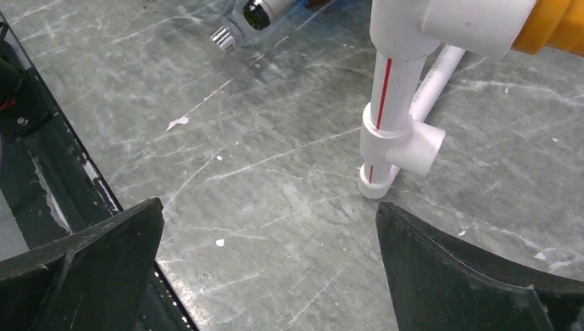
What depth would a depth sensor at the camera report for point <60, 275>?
8.2 centimeters.
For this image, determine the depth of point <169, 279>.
41.4 centimeters.
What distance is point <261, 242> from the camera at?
41.6 centimeters.
